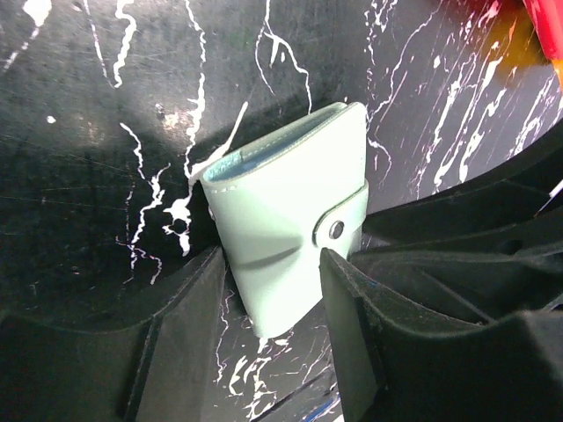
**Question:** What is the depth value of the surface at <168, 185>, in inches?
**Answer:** 4.7 inches or so.

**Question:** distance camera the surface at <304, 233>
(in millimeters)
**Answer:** Somewhere near 151 millimeters.

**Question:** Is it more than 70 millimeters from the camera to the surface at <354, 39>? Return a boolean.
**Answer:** True

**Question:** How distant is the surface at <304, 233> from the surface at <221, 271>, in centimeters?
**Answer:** Roughly 4.0 centimeters in a straight line.

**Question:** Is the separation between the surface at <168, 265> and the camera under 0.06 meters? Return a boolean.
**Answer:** False

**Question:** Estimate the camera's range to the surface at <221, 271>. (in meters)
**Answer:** Somewhere near 0.136 meters.

